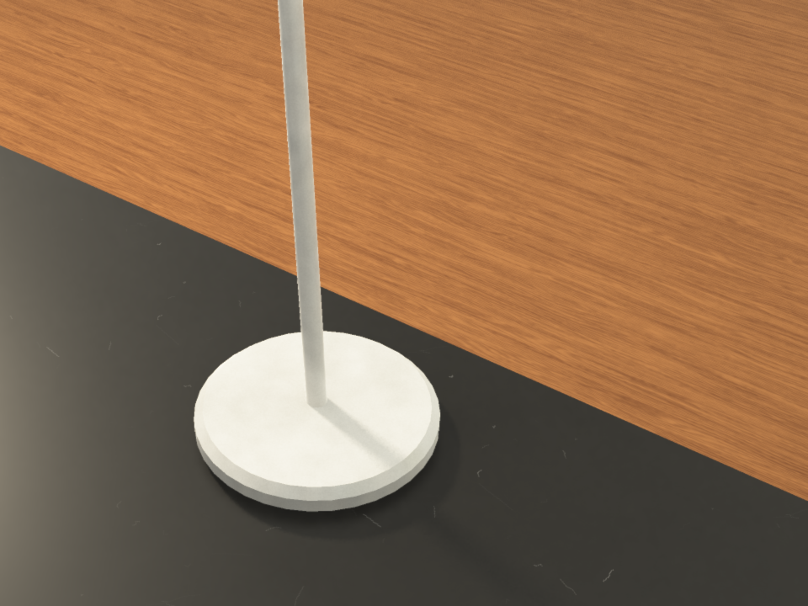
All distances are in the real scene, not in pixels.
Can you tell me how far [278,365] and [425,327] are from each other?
1403 millimetres

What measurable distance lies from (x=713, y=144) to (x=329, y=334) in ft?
6.87

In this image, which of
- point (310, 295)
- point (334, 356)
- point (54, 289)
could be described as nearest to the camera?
point (310, 295)

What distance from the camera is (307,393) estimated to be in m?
0.67

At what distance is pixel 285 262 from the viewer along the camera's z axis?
2.23m

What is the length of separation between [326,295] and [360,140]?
1.85 meters

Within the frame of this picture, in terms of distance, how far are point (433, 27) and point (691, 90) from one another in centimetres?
67.8

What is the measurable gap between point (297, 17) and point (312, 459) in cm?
22.9

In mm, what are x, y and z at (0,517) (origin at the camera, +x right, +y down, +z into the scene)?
(-209, 111, 619)

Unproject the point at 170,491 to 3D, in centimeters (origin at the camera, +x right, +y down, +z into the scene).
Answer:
(-12.5, 10.0, 63.8)

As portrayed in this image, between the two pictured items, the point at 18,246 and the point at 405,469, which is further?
the point at 18,246

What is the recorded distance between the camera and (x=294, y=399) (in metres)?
0.67

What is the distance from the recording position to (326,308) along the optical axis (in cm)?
76.9

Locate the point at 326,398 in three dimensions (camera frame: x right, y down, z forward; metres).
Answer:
(-0.043, 0.054, 0.672)

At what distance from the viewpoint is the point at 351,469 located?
632mm

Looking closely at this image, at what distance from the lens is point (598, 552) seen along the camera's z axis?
24.30 inches

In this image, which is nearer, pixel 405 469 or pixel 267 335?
pixel 405 469

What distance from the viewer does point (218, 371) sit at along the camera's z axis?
2.260 feet

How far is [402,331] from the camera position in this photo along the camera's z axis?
754 mm

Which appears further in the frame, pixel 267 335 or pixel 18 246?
pixel 18 246

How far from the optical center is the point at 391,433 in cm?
65.5

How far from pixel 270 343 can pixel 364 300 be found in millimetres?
1439

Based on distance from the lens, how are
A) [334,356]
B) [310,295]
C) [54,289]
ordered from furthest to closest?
[54,289], [334,356], [310,295]
